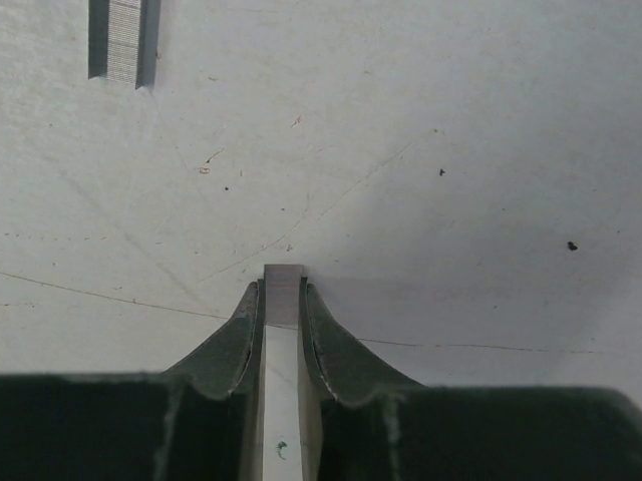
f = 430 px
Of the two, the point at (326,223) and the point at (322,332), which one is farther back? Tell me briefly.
I think the point at (326,223).
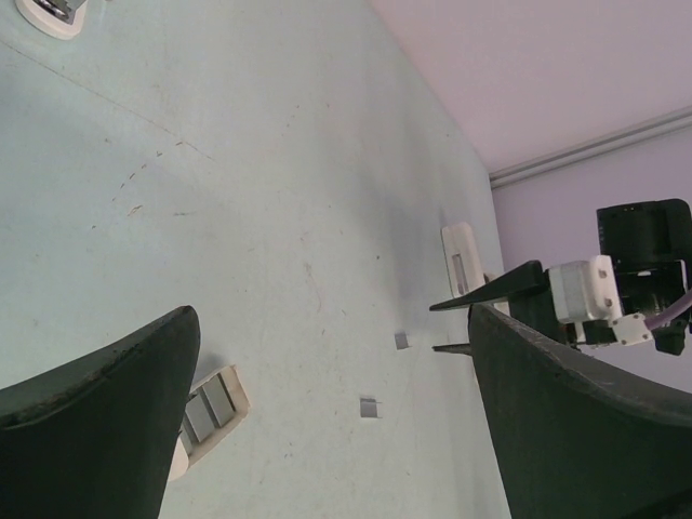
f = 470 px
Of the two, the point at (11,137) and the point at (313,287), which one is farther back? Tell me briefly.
I think the point at (313,287).
